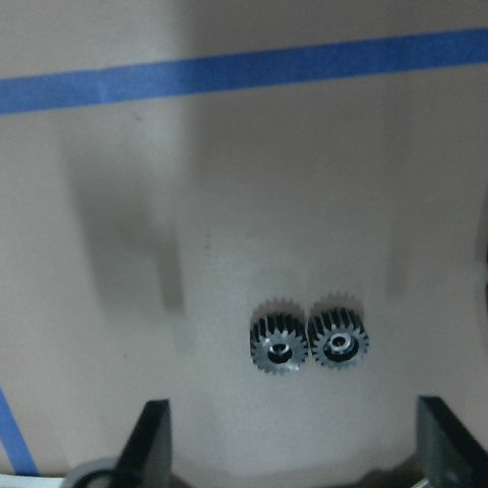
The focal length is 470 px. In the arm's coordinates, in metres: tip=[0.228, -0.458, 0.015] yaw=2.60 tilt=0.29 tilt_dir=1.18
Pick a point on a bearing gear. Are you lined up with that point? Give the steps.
Bearing gear: pixel (339, 340)
Spot straight below the gripper: (284, 374)
Error right in the picture ~ 0.021 m
Error up in the picture ~ 0.012 m
Picture right, in the arm's axes = (cos(yaw), sin(yaw)) = (cos(2.60), sin(2.60)) = (-0.857, 0.516)
Picture up, in the arm's axes = (-sin(yaw), cos(yaw)) = (-0.516, -0.857)
Move = error right * picture right + error up * picture up = 0.021 * (-0.857, 0.516) + 0.012 * (-0.516, -0.857) = (-0.024, 0.001) m
New position = tip + move = (0.228, -0.458) + (-0.024, 0.001) = (0.204, -0.457) m
Distance to move = sqrt((-0.024)**2 + 0.001**2) = 0.024 m
Lined up (within 0.02 m)? 0.024 >= 0.02, so no
